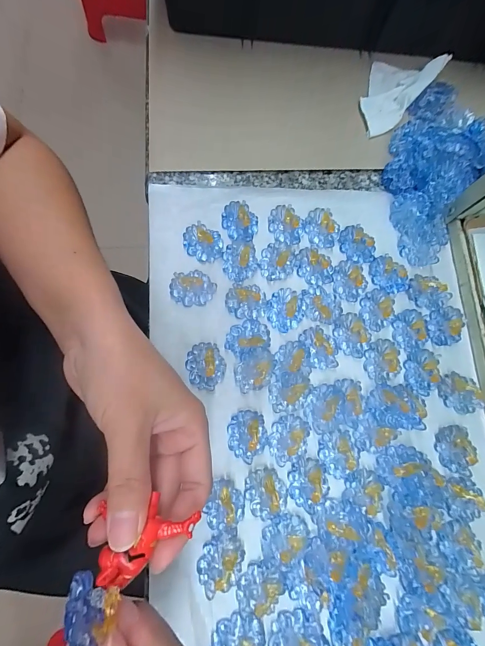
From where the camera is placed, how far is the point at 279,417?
23.8 centimetres

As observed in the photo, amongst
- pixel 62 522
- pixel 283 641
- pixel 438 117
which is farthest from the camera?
pixel 438 117

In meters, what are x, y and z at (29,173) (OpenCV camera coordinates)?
(-0.156, -0.109, 0.217)

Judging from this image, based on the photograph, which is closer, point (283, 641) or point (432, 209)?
point (283, 641)

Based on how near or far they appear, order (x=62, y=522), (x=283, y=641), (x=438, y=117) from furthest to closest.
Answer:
1. (x=438, y=117)
2. (x=62, y=522)
3. (x=283, y=641)

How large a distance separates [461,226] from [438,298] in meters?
0.07

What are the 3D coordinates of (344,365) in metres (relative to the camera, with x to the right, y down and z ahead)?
(0.087, 0.036, 0.252)

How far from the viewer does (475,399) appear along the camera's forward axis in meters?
0.25

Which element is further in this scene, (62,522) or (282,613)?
(62,522)

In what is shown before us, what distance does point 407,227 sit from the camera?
0.27 m

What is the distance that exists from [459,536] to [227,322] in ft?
0.79

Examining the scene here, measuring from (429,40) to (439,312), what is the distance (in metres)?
0.26

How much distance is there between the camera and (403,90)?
11.48 inches

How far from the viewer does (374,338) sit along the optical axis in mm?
254

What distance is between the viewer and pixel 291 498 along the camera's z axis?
0.23 metres

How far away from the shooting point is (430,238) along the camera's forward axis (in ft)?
0.88

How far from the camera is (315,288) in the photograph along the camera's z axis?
10.29 inches

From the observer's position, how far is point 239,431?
0.23 metres

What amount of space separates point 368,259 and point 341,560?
0.775 ft

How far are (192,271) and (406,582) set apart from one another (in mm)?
286

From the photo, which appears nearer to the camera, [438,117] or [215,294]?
[215,294]

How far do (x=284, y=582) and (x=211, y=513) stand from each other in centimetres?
6.8

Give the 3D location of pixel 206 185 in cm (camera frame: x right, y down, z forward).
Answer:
(-3.3, -12.6, 27.2)
